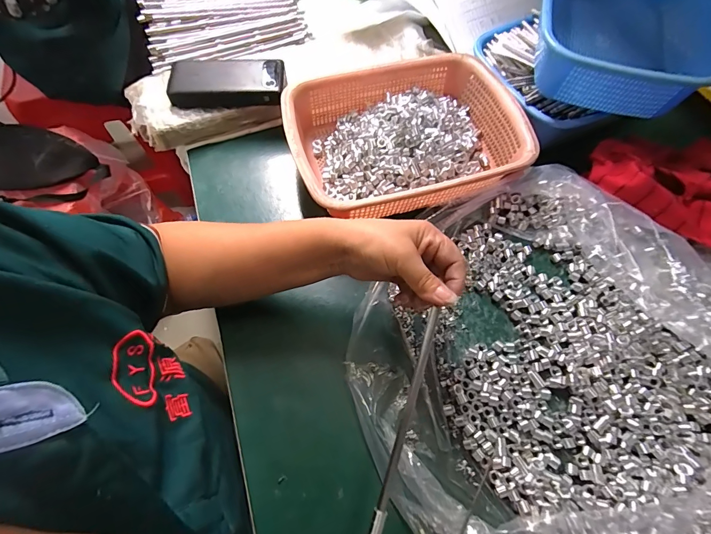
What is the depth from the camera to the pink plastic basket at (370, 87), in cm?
48.0
